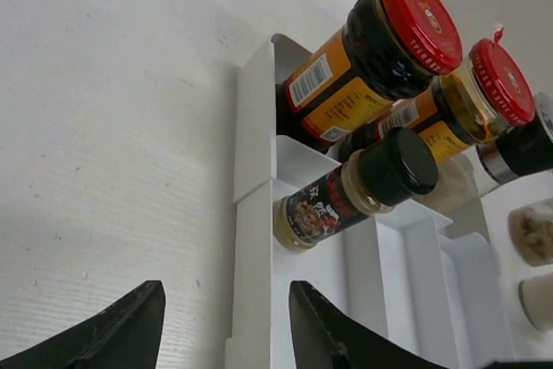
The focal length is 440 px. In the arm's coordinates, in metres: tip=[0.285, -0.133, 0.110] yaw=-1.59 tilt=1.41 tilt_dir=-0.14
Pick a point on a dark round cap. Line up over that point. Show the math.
Dark round cap: pixel (398, 169)
Going straight down, the gripper lands at: (114, 349)
Gap right in the picture ≈ 0.095 m
Gap up in the picture ≈ 0.084 m
Picture right, in the arm's axes = (cos(yaw), sin(yaw)) = (cos(-1.59), sin(-1.59)) = (-0.019, -1.000)
Picture up, in the arm's axes = (-sin(yaw), cos(yaw)) = (1.000, -0.019)
Move = gap right · picture right + gap up · picture up = 0.095 · (-0.019, -1.000) + 0.084 · (1.000, -0.019) = (0.082, -0.097) m
Goal = tip + move = (0.285, -0.133) + (0.082, -0.097) = (0.367, -0.230) m
Distance to move = √(0.082² + (-0.097)²) = 0.127 m
Lined up before the move (within 0.02 m)? 0.127 ≥ 0.02, so no
